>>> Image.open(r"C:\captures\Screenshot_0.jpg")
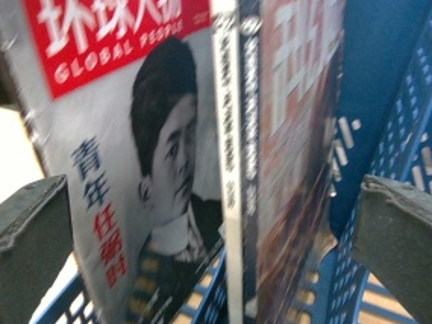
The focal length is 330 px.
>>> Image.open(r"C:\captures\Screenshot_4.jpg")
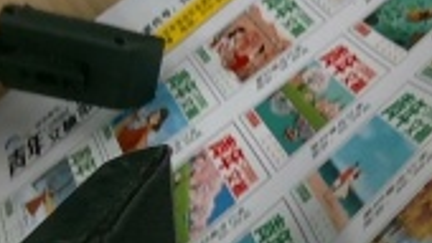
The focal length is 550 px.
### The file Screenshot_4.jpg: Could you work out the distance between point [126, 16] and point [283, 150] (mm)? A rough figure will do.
81 mm

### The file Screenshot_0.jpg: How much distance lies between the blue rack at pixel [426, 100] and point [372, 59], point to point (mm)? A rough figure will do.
96 mm

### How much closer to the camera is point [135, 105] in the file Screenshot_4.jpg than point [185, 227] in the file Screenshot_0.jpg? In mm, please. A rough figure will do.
127 mm

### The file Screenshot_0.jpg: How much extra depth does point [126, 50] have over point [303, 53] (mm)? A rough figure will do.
33 mm

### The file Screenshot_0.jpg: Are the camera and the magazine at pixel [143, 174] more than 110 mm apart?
yes

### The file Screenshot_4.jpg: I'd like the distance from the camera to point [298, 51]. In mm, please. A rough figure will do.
145 mm

